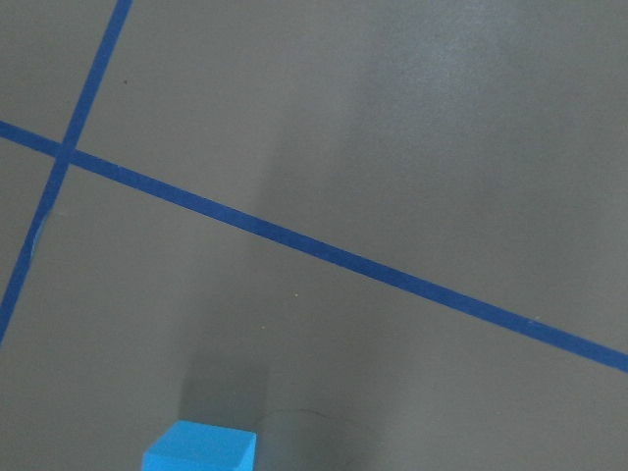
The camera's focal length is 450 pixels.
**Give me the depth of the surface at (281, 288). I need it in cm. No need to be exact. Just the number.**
28

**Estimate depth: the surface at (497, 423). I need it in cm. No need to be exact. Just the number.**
27

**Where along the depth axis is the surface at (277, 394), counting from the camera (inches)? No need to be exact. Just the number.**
11

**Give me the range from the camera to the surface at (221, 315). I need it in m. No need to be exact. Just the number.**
0.28

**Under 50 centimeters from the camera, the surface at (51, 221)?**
Yes.

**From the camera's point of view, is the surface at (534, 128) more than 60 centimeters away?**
No.

